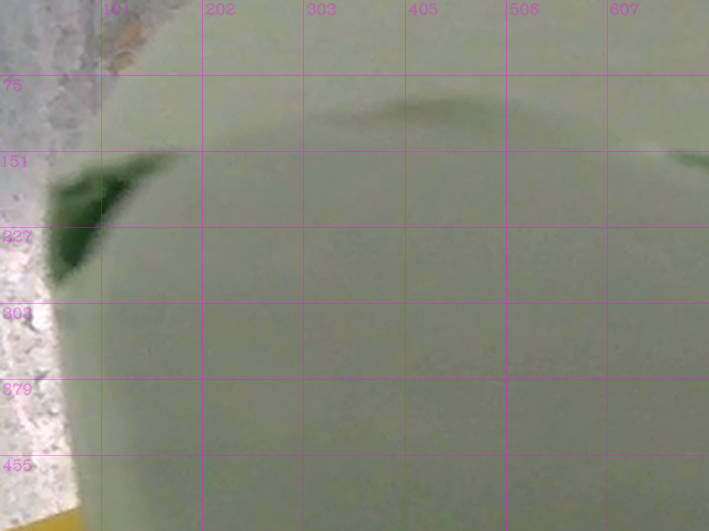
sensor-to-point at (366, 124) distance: 5 centimeters
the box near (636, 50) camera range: 6 centimeters
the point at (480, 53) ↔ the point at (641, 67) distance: 1 centimeter
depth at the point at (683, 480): 4 centimeters
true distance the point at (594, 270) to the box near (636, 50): 2 centimeters
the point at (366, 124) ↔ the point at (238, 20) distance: 2 centimeters
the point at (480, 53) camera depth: 6 centimeters
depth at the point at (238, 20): 7 centimeters
